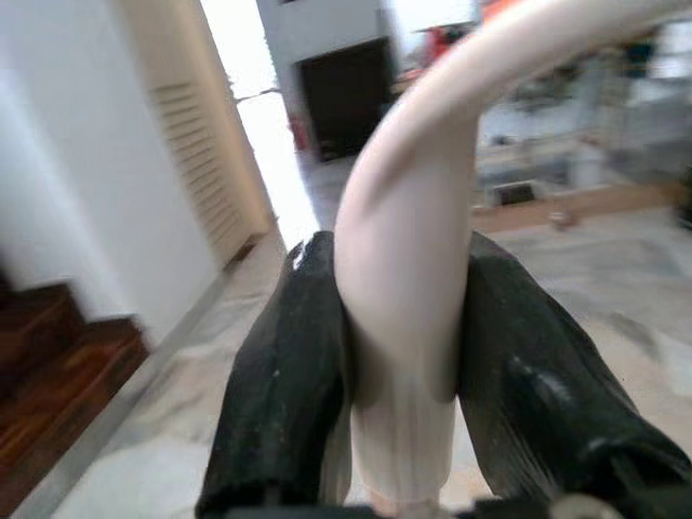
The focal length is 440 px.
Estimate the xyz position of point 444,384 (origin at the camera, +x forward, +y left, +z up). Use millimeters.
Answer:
(76, -17, -24)

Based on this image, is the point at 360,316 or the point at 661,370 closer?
the point at 360,316

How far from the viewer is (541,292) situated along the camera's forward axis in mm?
68

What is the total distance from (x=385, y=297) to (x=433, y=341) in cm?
1.2

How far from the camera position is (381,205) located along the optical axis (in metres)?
0.058

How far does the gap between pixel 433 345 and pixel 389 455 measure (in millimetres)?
31

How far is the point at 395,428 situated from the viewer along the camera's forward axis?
0.080m

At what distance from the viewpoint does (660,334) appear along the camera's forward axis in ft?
3.293

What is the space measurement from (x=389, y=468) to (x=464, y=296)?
0.043 m

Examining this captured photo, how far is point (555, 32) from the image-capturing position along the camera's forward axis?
5.7 centimetres

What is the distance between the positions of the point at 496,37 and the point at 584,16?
0.036 ft

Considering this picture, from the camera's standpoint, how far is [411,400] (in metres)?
0.076

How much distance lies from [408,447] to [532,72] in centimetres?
6.8

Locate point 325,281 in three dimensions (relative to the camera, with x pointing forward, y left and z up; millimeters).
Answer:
(69, 3, -5)

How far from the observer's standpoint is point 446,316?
6.6 cm

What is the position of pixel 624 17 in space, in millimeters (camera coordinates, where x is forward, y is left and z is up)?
(64, -41, 34)

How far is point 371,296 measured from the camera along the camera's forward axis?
0.064 metres

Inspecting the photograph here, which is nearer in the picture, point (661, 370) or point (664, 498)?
point (664, 498)

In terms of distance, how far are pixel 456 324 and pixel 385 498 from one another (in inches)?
1.98

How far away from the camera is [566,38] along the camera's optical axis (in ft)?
0.187
